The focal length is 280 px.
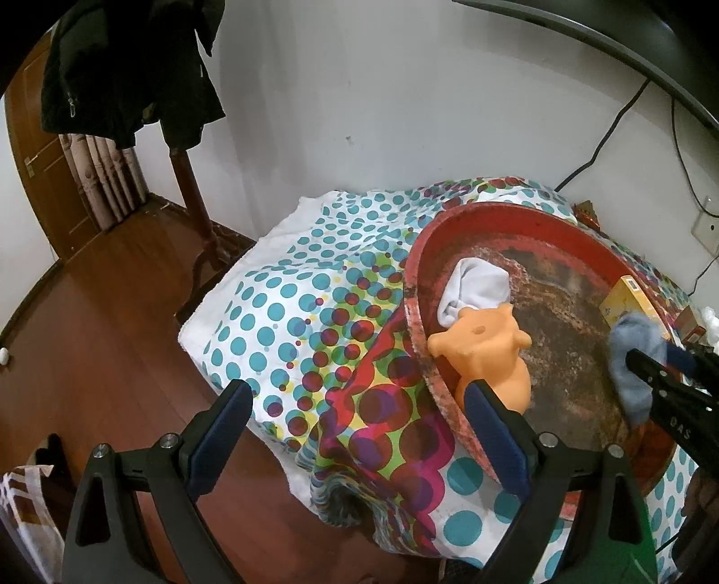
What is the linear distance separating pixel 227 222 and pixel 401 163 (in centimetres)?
94.4

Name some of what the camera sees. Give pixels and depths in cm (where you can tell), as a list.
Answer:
- light blue sock [633,388]
- rolled white sock [477,288]: 17.5 cm
- yellow box [629,297]
- wooden floor [90,337]
- dark coat [126,68]
- round red tray [450,216]: 24.7 cm

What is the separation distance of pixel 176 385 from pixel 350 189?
0.85m

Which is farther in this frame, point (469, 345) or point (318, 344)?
point (318, 344)

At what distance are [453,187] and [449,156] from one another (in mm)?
65

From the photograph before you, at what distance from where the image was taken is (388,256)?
39.7 centimetres

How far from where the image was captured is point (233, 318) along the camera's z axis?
1.183 ft

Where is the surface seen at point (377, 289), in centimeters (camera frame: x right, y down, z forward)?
(2.6, -2.1, 37.8)

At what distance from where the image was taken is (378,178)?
576 mm

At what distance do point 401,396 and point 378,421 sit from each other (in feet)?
0.07

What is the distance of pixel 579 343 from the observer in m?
0.20

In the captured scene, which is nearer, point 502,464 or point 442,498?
point 502,464

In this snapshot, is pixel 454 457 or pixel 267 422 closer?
pixel 454 457

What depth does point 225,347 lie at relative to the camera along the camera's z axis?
0.34 m

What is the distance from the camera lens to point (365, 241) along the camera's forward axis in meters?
0.49

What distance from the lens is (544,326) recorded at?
8.27 inches

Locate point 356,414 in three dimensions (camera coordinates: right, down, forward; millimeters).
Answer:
(-1, 70, 166)

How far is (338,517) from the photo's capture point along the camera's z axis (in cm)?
46.6
